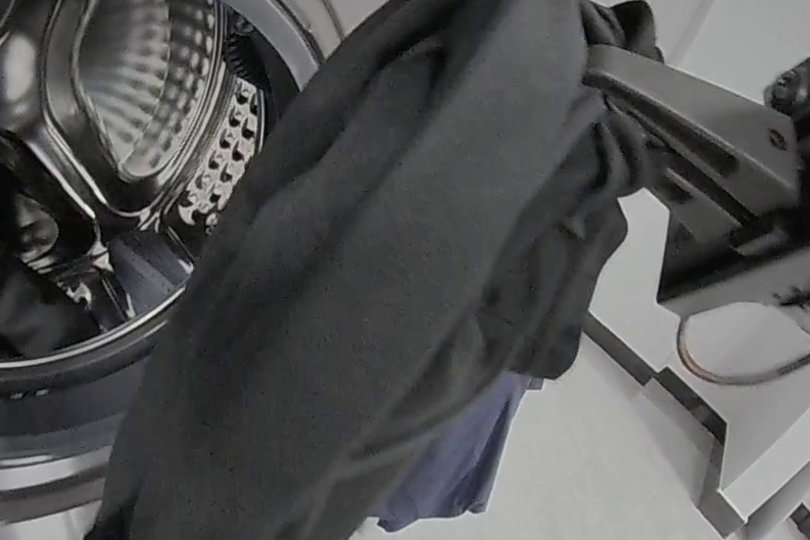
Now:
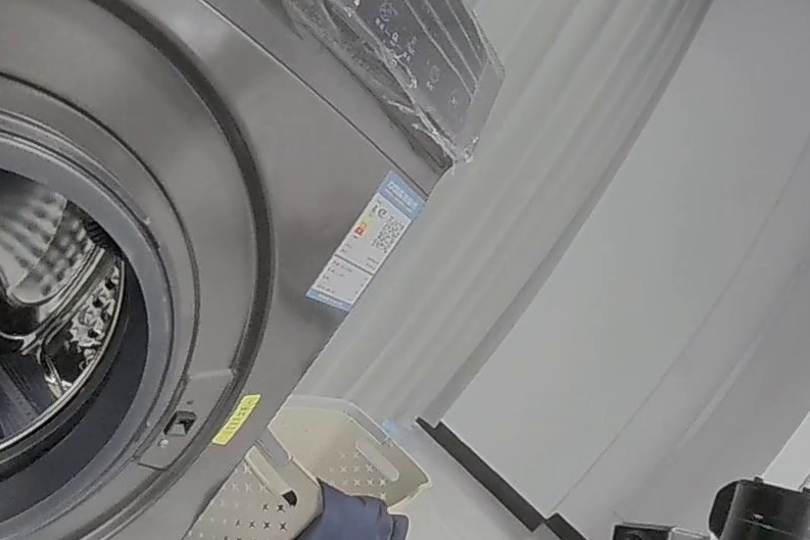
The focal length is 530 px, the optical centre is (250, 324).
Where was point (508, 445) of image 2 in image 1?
[617, 296]
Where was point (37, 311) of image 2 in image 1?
[150, 183]
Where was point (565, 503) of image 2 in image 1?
[676, 353]
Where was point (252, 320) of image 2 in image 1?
hidden
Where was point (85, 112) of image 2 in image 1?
out of view
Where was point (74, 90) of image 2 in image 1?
out of view
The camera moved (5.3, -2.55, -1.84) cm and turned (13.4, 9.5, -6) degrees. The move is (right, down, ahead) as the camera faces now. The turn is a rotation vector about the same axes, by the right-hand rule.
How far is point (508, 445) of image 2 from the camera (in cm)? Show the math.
Same point in image 1: (617, 296)
Lens distortion: too large to triangulate
Depth by eye ≈ 229.9 cm
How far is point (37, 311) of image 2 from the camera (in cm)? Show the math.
Same point in image 1: (150, 183)
Lens distortion: too large to triangulate
Depth by eye ≈ 63.2 cm
